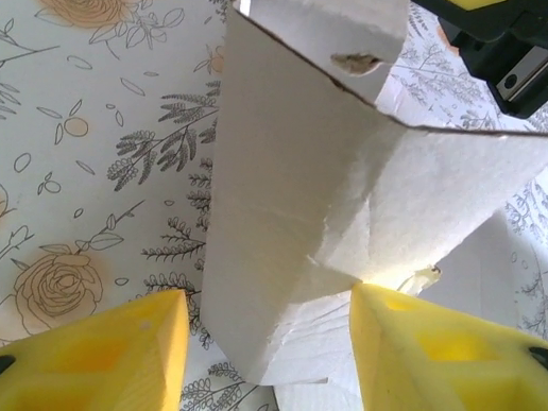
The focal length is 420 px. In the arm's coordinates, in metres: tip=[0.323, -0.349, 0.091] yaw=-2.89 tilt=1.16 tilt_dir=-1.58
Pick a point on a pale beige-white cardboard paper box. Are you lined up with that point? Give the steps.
Pale beige-white cardboard paper box: pixel (337, 195)
Where the gripper would land if lowered vertically: (269, 308)
Offset right in the image ≈ -0.010 m (measured parallel to the ground, though from here the point appears right of the landing spot)
Offset up in the image ≈ 0.007 m
Image right, in the arm's axes = (cos(yaw), sin(yaw)) = (cos(-2.89), sin(-2.89)) = (-0.969, -0.249)
Image up, in the arm's axes = (-sin(yaw), cos(yaw)) = (0.249, -0.969)
Move = offset right × image right + offset up × image up = -0.010 × (-0.969, -0.249) + 0.007 × (0.249, -0.969) = (0.011, -0.004) m
Target = tip + move = (0.323, -0.349) + (0.011, -0.004) = (0.334, -0.353) m
Distance to move = √(0.011² + (-0.004)²) = 0.012 m
Lined up (within 0.02 m)? 0.012 < 0.02, so yes
